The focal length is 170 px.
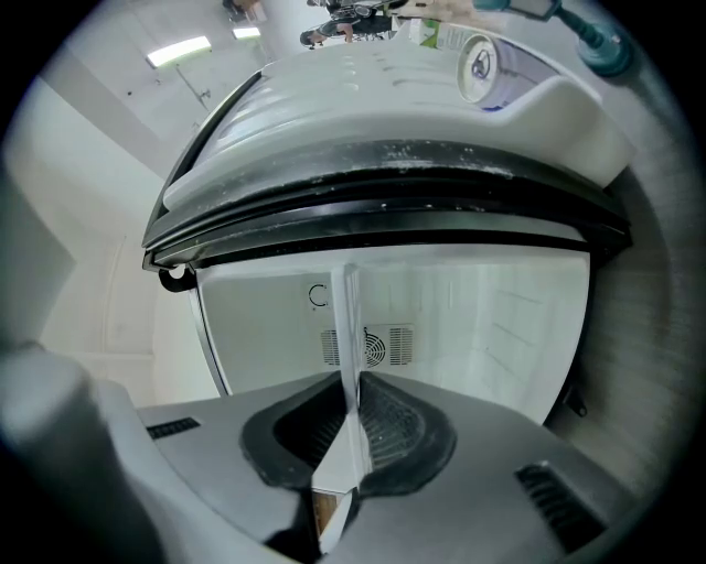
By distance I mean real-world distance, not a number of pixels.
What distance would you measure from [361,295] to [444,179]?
0.288 metres

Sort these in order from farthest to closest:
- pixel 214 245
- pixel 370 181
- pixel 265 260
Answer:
pixel 265 260 > pixel 214 245 > pixel 370 181

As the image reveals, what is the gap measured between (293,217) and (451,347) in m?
0.387

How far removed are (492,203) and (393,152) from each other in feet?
0.153

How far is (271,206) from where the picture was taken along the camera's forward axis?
6.6cm

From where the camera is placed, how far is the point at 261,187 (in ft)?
0.201

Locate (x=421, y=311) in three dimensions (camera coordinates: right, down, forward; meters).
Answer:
(0.139, 0.053, 0.321)

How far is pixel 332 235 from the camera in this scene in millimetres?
89

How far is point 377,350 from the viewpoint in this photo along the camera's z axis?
34.2 cm

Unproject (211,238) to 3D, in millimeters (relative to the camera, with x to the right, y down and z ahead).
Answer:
(-77, -25, 73)

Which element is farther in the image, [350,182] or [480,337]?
[480,337]

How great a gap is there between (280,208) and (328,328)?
1.012ft

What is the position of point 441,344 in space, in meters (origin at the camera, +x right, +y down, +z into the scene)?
(0.190, 0.128, 0.324)

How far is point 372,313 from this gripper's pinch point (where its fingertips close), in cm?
23.2

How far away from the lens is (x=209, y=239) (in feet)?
0.241

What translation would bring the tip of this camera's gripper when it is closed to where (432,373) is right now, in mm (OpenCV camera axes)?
(189, 151, 229)

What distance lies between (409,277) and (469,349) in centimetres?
21.7

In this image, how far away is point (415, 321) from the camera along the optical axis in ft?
1.068

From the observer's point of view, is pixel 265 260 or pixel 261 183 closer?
pixel 261 183

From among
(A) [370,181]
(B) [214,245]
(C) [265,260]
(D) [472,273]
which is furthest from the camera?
(D) [472,273]

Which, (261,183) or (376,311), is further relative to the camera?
(376,311)

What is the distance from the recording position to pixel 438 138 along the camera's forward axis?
0.053 metres

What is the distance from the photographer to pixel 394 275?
0.321 meters

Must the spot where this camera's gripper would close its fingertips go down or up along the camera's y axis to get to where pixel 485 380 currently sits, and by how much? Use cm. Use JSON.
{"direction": "down", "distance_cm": 14.8}

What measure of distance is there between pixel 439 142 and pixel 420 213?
0.033 metres

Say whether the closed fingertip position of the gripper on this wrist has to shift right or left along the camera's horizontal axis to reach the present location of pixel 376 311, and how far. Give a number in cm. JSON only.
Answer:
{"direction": "right", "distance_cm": 5.4}

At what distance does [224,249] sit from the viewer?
0.083m
